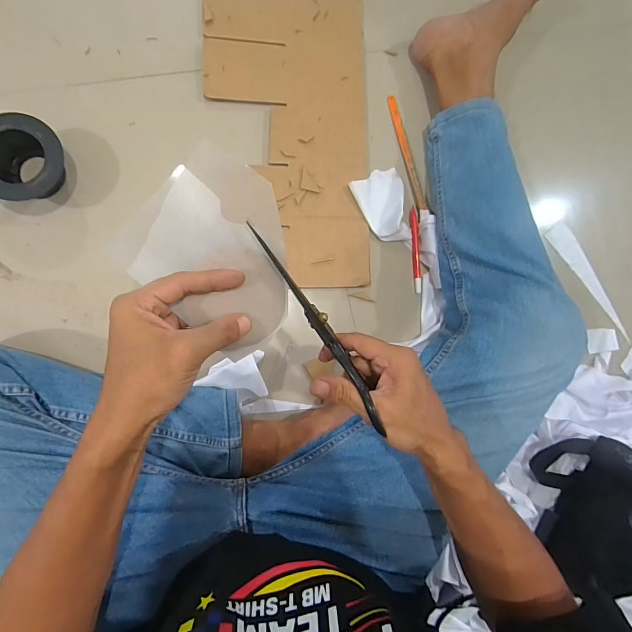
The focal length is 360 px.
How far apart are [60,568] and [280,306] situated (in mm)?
249

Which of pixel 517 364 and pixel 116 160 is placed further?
pixel 116 160

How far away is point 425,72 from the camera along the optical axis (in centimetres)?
57.6

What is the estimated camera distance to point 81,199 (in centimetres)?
49.8

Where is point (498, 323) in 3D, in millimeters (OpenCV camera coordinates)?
(220, 9, 453)

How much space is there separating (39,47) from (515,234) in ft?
2.328

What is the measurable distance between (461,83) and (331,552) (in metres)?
0.647

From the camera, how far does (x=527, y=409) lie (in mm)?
431

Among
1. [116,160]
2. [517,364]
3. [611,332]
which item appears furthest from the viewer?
[611,332]

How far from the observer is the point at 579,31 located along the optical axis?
2.143 feet

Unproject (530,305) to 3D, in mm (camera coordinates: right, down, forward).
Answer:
(256, -14, 446)

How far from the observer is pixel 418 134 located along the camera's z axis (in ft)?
1.952

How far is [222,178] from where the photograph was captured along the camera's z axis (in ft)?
0.912

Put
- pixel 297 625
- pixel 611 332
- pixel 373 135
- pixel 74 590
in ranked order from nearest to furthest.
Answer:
pixel 74 590 → pixel 297 625 → pixel 373 135 → pixel 611 332

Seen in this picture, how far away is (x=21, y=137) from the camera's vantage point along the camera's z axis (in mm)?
464

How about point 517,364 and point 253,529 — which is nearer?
point 253,529

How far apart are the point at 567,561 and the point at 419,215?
1.775 ft

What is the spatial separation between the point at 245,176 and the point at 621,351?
2.266 ft

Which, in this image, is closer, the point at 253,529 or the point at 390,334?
the point at 253,529

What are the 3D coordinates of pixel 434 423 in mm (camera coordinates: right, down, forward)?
(102, 92, 320)

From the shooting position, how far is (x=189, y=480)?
40.1cm

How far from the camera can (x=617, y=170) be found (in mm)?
634

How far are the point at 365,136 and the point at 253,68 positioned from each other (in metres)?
0.195
